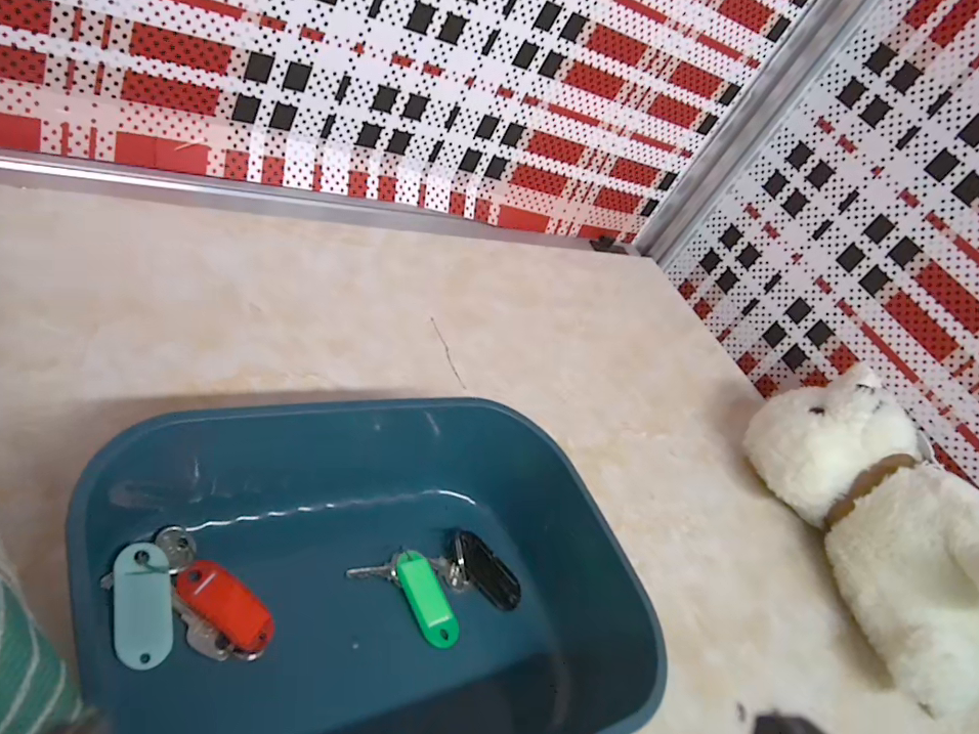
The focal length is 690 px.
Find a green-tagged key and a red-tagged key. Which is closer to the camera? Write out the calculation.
Green-tagged key: pixel (411, 569), depth: about 35.7 cm
Red-tagged key: pixel (213, 591), depth: about 30.1 cm
Comparison: 30.1 < 35.7
Answer: red-tagged key
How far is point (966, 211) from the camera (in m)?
0.61
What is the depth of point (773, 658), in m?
0.45
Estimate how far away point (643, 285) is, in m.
0.74
